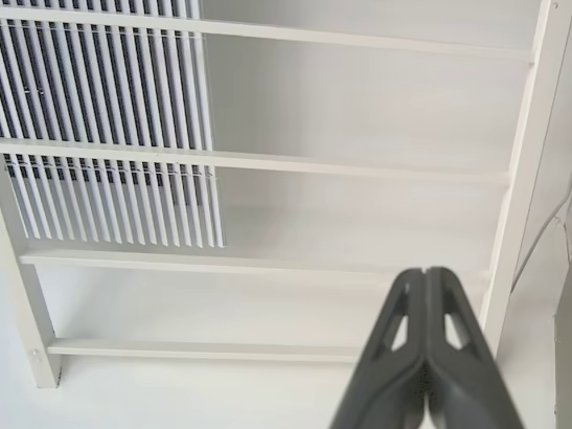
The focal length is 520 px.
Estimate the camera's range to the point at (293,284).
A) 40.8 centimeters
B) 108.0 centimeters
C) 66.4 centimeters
B
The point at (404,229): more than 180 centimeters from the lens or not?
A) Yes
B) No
B
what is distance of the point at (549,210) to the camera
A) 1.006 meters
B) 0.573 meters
A
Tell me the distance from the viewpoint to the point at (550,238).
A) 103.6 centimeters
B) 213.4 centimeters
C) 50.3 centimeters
A
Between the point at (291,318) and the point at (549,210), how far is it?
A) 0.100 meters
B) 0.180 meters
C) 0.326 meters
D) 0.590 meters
D
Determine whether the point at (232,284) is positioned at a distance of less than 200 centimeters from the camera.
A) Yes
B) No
A
